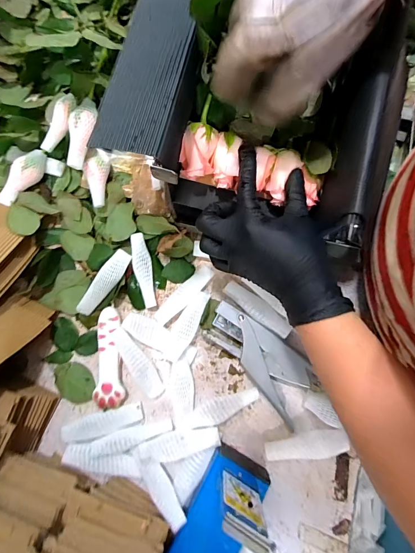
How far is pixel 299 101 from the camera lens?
0.23 m

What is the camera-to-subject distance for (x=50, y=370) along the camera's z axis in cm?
42.5

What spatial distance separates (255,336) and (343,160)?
213 mm

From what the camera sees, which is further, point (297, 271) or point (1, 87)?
point (1, 87)

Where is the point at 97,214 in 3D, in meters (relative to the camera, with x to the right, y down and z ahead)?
(-0.139, -0.082, 0.415)

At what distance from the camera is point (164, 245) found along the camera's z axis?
0.41 m

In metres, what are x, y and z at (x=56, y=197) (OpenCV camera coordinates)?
(-0.198, -0.108, 0.426)

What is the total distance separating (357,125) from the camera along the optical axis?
26.5 centimetres

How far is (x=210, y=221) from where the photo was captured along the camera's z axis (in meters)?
0.30

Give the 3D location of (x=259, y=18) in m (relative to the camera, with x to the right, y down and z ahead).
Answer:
(0.033, -0.164, 0.189)

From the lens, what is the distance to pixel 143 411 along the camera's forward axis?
0.41 meters

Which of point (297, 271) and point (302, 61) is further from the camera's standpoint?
point (297, 271)

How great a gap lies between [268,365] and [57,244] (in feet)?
0.96

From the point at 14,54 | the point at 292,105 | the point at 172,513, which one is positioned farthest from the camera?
the point at 14,54

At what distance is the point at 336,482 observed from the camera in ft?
1.32

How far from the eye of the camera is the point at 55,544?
0.30 m

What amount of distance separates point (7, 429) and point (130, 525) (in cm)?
15.0

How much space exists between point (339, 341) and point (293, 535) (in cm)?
26.1

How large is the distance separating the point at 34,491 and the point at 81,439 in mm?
64

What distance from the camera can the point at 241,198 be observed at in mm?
288

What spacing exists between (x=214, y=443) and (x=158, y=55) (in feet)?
1.28

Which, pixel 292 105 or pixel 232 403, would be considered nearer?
pixel 292 105

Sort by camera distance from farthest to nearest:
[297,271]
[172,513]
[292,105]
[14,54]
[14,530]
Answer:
[14,54] > [172,513] > [14,530] > [297,271] > [292,105]
